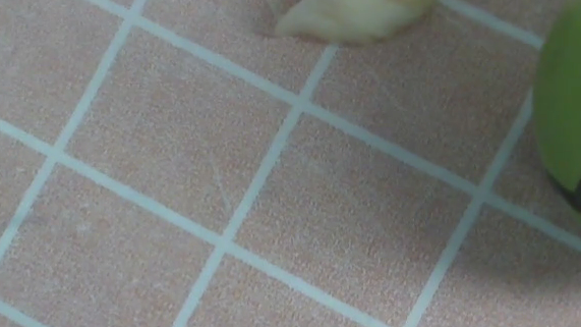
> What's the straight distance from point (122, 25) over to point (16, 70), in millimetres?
29 millimeters
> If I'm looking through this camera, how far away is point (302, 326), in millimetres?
218 millimeters
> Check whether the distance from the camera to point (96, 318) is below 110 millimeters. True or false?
false
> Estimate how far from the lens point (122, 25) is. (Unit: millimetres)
235 millimeters
